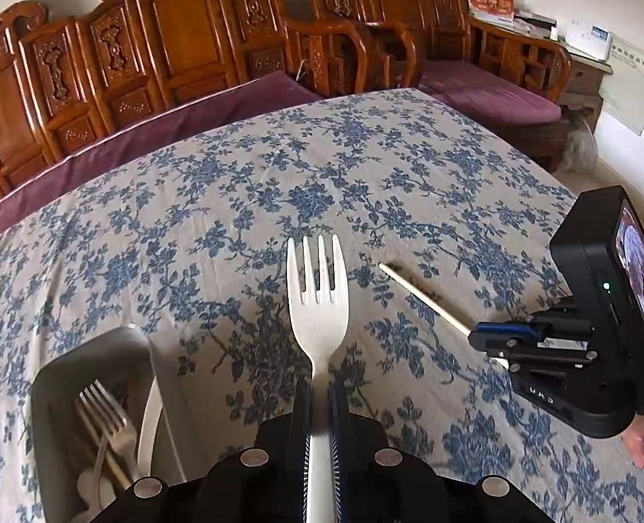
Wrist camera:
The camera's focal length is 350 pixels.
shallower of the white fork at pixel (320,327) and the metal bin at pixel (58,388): white fork
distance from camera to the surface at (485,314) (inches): 11
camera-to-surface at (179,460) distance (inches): 6
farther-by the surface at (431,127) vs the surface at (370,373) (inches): 11
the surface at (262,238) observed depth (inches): 14
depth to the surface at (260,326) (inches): 11
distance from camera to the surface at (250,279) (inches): 13
